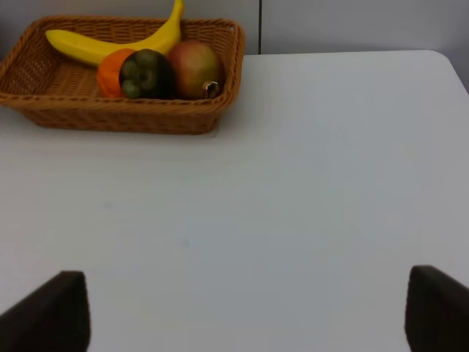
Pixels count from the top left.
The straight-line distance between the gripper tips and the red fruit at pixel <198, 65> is 17.0 in.
